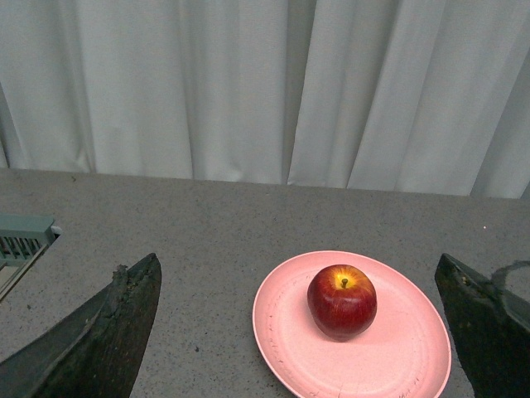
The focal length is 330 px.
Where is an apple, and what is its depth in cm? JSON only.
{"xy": [342, 303], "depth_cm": 35.2}
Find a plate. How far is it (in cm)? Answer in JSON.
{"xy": [397, 348], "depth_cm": 38.2}
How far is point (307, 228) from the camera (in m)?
0.578
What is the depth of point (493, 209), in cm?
67.4
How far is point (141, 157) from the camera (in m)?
0.677
